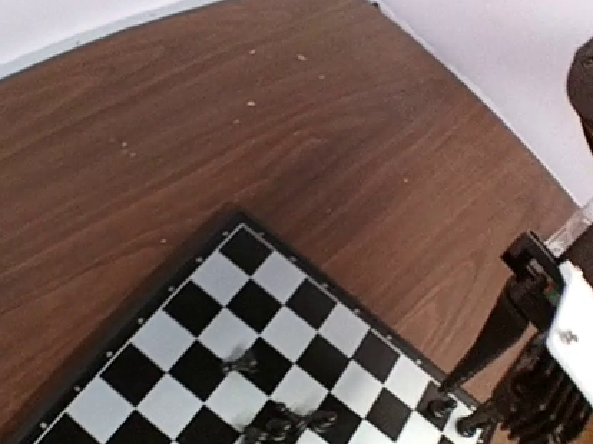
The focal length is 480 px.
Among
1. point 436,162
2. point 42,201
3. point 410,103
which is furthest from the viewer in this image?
point 410,103

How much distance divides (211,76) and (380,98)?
0.20 metres

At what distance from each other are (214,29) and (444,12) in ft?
1.16

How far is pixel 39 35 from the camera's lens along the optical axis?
1.393ft

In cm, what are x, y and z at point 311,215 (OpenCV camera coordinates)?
(1.3, -0.6, 42.1)

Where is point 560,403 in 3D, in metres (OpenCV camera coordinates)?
(0.096, 0.061, 0.147)

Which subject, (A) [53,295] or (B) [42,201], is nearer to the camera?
(A) [53,295]

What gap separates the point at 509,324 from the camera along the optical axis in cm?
23.0

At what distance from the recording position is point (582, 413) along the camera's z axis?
0.14 meters

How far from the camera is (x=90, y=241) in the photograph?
339mm

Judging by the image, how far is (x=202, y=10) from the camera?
0.54 m

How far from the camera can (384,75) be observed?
0.58m

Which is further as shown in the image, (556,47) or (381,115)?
(556,47)

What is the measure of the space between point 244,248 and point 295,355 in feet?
0.29

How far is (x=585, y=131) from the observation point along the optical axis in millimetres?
213

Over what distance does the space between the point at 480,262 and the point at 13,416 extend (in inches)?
17.07

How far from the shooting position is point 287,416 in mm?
298

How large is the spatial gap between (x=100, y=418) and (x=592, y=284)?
289 millimetres

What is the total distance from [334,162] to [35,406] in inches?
13.25

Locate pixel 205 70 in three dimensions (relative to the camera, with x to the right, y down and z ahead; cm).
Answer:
(-9.1, -15.7, 47.8)

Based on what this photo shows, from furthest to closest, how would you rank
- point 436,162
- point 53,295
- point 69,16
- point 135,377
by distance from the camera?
point 436,162
point 69,16
point 53,295
point 135,377

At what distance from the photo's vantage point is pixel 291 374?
321 mm

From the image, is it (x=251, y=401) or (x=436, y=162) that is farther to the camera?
(x=436, y=162)
